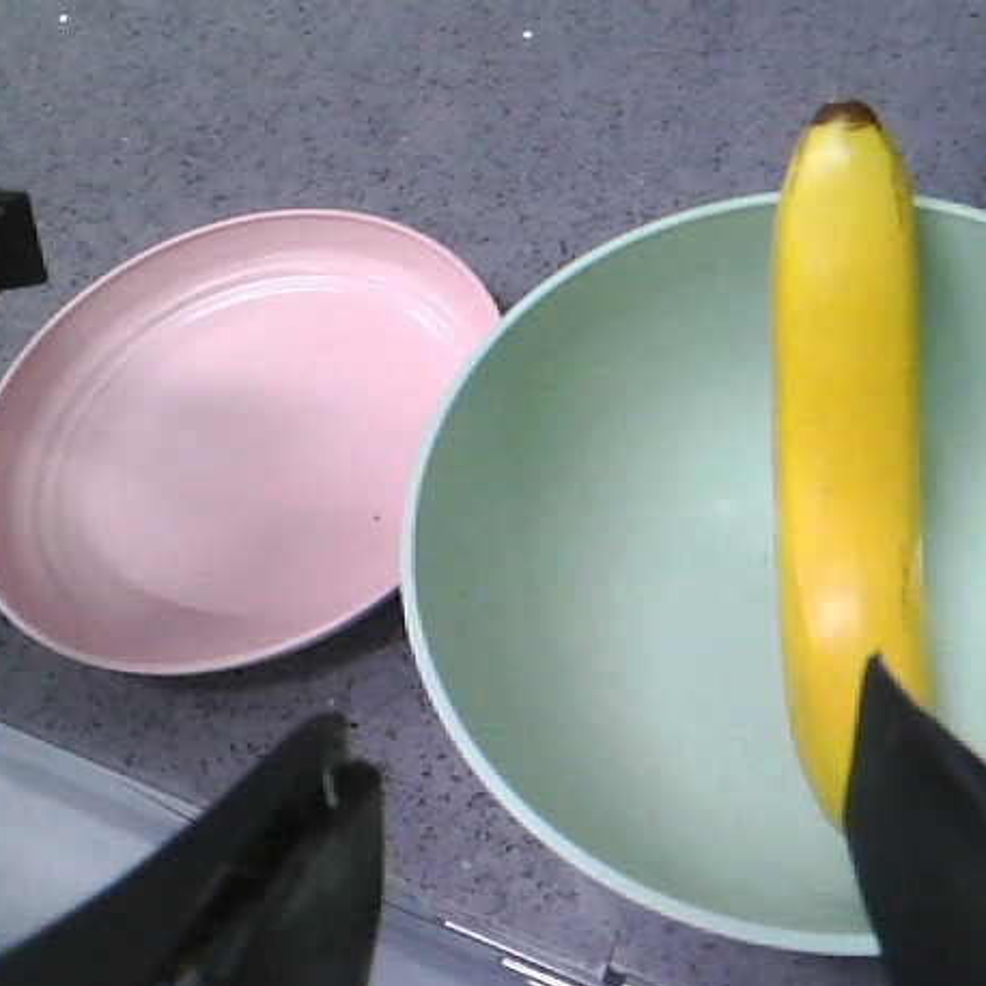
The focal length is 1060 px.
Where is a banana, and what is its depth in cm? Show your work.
Position in the image: (847, 474)
Endpoints: (775, 465), (917, 461)
Size in the image = √((917 − 775)² + (465 − 461)²) = 142 px
Real size ≈ 3.7 cm
Depth = focal length × real size / size in the image = 1060 × 3.7 / 142 = 27.6 cm
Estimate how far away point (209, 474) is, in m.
0.390
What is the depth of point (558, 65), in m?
0.491
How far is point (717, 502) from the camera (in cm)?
33.7
